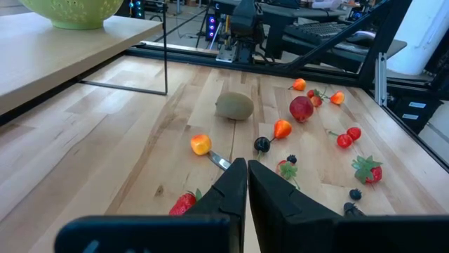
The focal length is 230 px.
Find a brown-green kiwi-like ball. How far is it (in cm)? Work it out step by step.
Pixel: (234, 104)
Opposite edges: (216, 101), (253, 110)
Size in the image = sqrt((253 - 216)**2 + (110 - 101)**2) = 38 px
Real size ~ 7.1 cm
Depth = focal length * real size / size in the image = 230 * 7.1 / 38 = 43.0 cm
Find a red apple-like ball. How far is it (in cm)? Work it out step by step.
Pixel: (302, 106)
Opposite edges: (293, 99), (310, 116)
Size in the image = sqrt((310 - 293)**2 + (116 - 99)**2) = 24 px
Real size ~ 4.6 cm
Depth = focal length * real size / size in the image = 230 * 4.6 / 24 = 44.1 cm
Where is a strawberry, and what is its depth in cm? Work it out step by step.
Pixel: (368, 173)
Opposite edges: (366, 159), (367, 182)
Size in the image = sqrt((367 - 366)**2 + (182 - 159)**2) = 23 px
Real size ~ 3.3 cm
Depth = focal length * real size / size in the image = 230 * 3.3 / 23 = 33.0 cm
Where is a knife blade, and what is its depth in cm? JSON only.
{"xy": [222, 162], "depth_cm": 33.2}
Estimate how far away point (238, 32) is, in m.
0.621
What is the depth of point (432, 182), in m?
0.351
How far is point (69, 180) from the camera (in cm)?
27.7
